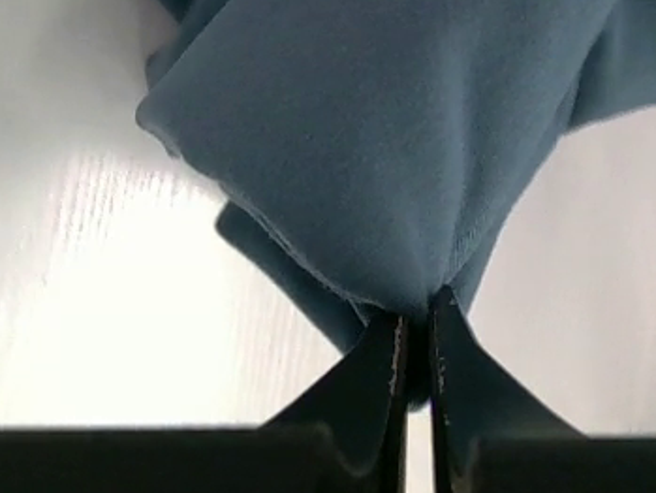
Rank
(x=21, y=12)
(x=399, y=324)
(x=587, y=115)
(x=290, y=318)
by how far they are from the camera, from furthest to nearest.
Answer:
1. (x=290, y=318)
2. (x=21, y=12)
3. (x=587, y=115)
4. (x=399, y=324)

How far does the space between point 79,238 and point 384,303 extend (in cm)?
13.7

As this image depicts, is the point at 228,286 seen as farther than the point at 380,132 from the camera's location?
Yes

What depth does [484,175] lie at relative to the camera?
136 mm

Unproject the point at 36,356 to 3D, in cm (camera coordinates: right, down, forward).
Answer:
(-8.8, 3.3, 23.4)

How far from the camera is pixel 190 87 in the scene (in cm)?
14.3

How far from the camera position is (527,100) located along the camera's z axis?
0.445ft

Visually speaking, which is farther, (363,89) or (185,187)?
(185,187)

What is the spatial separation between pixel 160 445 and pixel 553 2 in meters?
0.12

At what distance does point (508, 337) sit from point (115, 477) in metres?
0.34

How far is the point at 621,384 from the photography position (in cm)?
43.4

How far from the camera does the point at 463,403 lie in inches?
3.39

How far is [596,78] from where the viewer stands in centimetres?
15.9

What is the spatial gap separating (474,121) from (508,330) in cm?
24.2

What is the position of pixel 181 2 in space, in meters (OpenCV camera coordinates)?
(-0.045, -0.076, 0.229)

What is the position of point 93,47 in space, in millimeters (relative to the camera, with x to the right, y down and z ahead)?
(-69, -59, 222)

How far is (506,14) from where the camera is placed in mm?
132

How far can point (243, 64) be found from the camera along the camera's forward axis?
0.14 m

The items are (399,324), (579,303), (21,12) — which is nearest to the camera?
(399,324)

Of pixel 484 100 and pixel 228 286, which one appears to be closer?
pixel 484 100

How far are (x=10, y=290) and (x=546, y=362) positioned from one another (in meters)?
0.27

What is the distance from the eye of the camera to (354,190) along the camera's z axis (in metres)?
0.13

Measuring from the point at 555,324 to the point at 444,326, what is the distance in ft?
0.93
